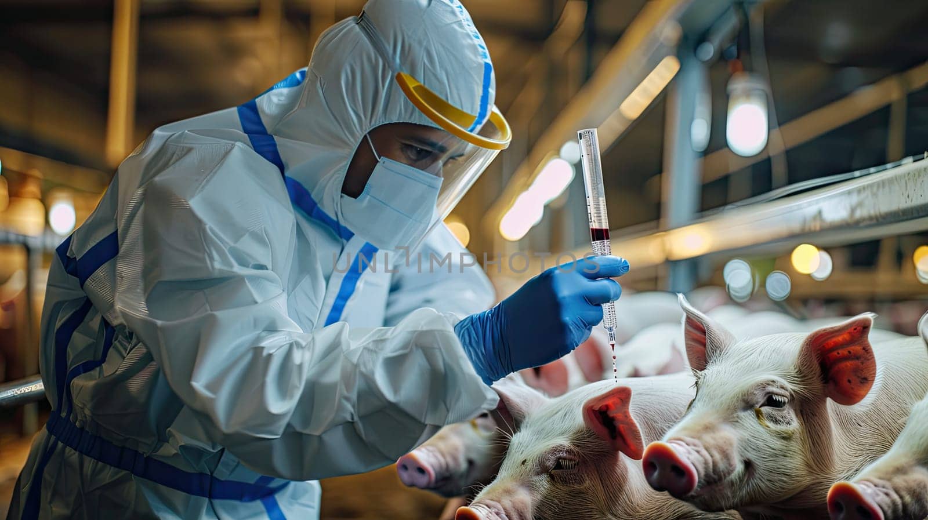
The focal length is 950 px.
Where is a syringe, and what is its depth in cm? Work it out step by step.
Location: (598, 219)
Edges: (588, 128), (616, 378)
Span in the image = √((616 - 588)² + (378 - 128)²) = 252 px
Real span ≈ 23.4 cm
Distance from the camera = focal length · real span / span in the image = 950 · 23.4 / 252 = 88.2 cm
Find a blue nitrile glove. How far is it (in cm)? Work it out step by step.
Location: (542, 318)
Edges: (470, 359), (627, 264)
Span in the image = √((627 - 470)² + (359 - 264)²) = 184 px
Real span ≈ 15.7 cm
Distance from the camera = focal length · real span / span in the image = 950 · 15.7 / 184 = 81.1 cm
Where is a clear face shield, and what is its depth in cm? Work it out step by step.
Location: (452, 145)
Edges: (408, 74), (467, 189)
Span in the image = √((467 - 408)² + (189 - 74)²) = 129 px
Real span ≈ 12.8 cm
Distance from the camera = focal length · real span / span in the image = 950 · 12.8 / 129 = 94.3 cm
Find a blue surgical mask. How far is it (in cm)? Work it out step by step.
Location: (392, 204)
Edges: (352, 231), (434, 175)
Span in the image = √((434 - 352)² + (231 - 175)²) = 99 px
Real span ≈ 9.7 cm
Distance from the camera = focal length · real span / span in the image = 950 · 9.7 / 99 = 93.1 cm
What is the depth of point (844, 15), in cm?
88.1
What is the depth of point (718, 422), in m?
0.789
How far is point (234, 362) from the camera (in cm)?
76.2
